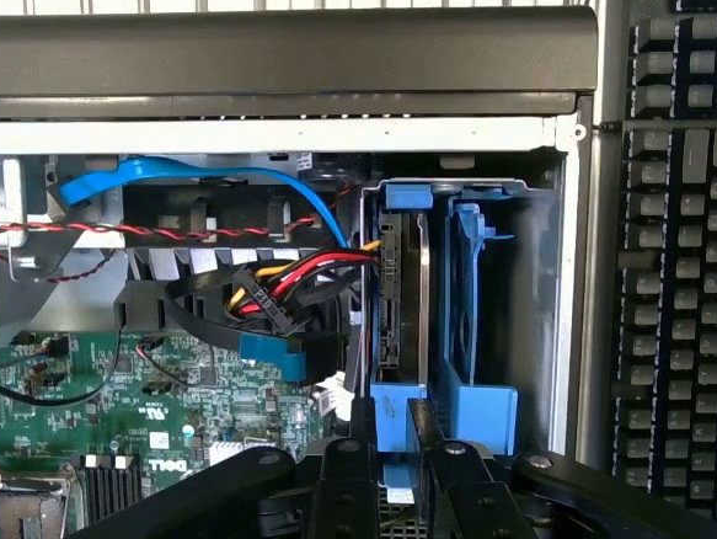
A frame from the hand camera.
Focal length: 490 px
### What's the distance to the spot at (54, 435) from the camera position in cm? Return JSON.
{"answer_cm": 33.5}

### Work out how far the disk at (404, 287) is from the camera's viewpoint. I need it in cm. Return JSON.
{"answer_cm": 18.2}

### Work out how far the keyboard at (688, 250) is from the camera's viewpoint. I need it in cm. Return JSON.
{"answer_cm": 29.8}

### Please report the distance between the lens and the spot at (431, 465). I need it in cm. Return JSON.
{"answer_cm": 10.4}

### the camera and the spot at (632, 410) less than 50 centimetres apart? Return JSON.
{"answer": true}

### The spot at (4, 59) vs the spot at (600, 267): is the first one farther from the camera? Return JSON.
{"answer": false}

